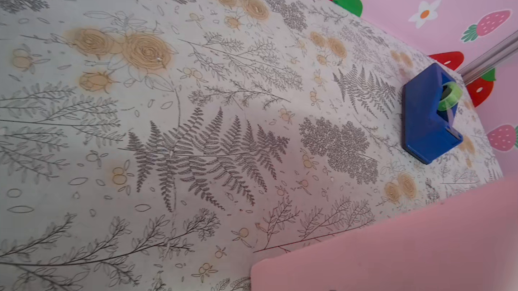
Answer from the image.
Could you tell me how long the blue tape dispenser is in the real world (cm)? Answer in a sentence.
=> It's about 16.2 centimetres long.
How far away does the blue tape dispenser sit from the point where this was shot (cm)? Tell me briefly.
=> About 39.3 centimetres from the camera.
